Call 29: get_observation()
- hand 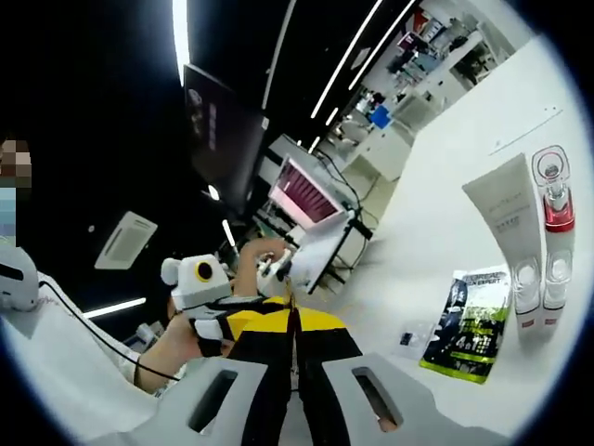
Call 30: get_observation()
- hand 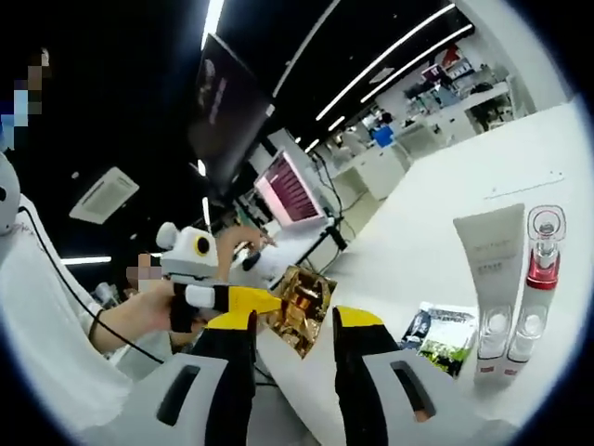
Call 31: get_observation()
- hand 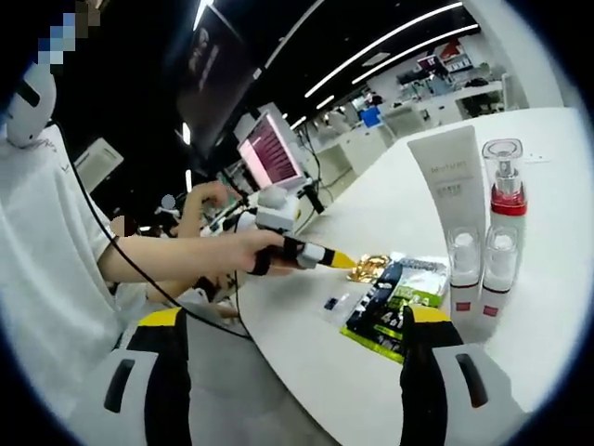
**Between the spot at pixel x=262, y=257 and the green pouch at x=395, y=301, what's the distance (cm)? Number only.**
21.9

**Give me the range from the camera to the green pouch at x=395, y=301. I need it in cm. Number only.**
22.5

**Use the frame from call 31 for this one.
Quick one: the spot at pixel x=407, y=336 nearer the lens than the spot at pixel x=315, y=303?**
Yes.

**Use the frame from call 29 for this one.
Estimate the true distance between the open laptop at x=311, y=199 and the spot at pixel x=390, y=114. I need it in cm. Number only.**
170.9

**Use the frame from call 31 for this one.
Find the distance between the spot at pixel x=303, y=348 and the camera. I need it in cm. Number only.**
25.0

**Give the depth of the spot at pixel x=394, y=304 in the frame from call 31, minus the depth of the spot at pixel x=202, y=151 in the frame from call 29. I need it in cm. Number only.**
-48.7

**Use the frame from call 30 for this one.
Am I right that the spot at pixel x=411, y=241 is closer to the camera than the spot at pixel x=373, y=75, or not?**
Yes.

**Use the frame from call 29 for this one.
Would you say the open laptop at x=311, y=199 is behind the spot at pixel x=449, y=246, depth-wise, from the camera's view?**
Yes.

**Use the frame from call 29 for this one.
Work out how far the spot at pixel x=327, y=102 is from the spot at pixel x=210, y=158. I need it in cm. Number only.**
527.5

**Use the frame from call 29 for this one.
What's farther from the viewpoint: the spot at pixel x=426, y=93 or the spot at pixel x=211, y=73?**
spot at pixel x=426, y=93

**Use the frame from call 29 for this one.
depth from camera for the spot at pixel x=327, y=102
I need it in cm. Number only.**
473.3

